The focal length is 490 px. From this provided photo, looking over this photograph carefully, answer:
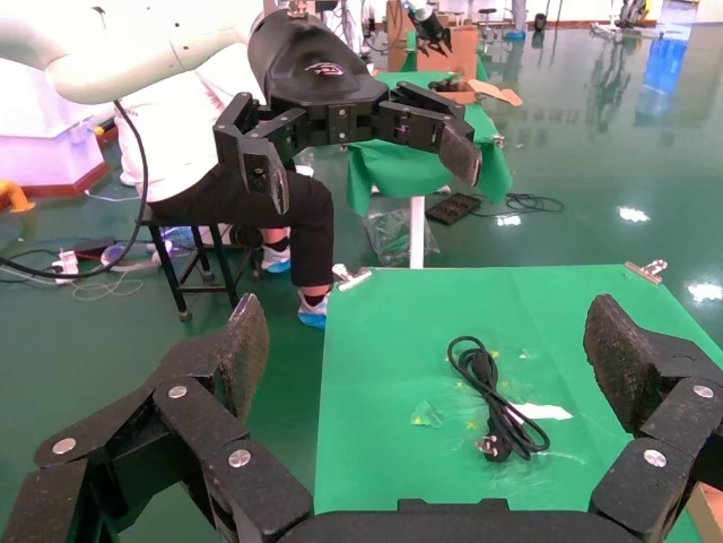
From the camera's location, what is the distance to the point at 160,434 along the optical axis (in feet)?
0.316

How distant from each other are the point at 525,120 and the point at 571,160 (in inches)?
32.29

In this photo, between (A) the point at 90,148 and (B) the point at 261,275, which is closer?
(B) the point at 261,275

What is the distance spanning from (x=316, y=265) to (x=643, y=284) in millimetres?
1171

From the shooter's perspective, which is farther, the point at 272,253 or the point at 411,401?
the point at 272,253

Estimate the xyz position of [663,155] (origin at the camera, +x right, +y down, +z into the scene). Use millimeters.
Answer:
(2091, -803, 3276)

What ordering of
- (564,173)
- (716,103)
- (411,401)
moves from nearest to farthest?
(411,401) → (564,173) → (716,103)

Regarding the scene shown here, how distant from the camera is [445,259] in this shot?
240.9 centimetres

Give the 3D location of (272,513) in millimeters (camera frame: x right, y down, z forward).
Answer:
(-13, 35, 71)

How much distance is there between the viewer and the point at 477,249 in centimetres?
244.9

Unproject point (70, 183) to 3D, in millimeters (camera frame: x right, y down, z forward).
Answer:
(-1797, -542, 3151)

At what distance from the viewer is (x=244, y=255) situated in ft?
7.619

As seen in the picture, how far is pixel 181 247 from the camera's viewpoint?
97.81 inches

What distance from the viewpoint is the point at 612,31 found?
5512mm

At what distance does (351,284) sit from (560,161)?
2.835m

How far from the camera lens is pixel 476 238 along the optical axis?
2.546 metres

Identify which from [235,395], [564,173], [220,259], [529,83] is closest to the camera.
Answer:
[235,395]

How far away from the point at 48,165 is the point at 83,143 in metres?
0.257

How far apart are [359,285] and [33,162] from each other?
3.012 meters

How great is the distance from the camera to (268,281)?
2.339 meters

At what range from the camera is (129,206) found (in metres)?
3.027

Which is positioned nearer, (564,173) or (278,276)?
(278,276)

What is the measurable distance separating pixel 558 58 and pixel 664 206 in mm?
3265
